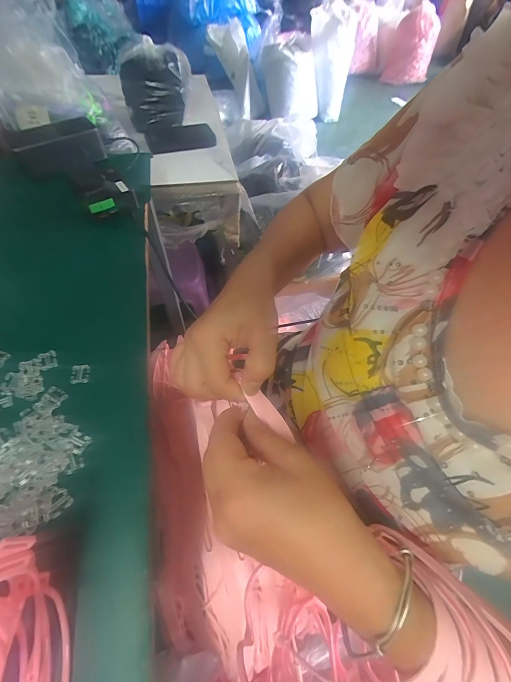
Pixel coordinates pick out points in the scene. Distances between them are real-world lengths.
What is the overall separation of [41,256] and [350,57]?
8.509 feet

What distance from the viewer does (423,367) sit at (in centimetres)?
20.3

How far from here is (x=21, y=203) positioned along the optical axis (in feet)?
1.606

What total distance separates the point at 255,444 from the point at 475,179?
214mm

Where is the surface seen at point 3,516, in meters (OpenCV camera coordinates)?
(-0.195, 0.136, 0.223)

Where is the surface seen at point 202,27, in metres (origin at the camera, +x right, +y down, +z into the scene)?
(-0.351, -2.088, 1.913)

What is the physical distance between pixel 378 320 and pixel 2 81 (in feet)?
2.467

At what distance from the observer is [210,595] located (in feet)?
1.020

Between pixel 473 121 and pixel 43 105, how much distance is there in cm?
66.0

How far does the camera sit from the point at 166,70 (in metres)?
0.622

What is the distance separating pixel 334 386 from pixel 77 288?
0.603 metres

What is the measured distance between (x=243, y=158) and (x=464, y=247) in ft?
3.852

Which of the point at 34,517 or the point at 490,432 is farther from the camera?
the point at 34,517

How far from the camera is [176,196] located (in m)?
0.625

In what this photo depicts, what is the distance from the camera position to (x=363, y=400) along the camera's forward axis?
25.1 cm

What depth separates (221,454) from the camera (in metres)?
0.174

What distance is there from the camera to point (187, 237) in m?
0.737

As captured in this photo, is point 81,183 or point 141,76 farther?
point 141,76

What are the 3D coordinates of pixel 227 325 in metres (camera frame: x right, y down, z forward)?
(-0.021, -0.011, 0.211)

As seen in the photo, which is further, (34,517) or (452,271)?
(34,517)

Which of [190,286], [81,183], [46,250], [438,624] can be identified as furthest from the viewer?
[190,286]

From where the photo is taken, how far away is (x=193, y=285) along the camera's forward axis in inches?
39.59

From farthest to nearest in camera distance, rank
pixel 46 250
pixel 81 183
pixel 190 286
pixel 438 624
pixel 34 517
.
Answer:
pixel 190 286 > pixel 46 250 > pixel 81 183 > pixel 34 517 > pixel 438 624
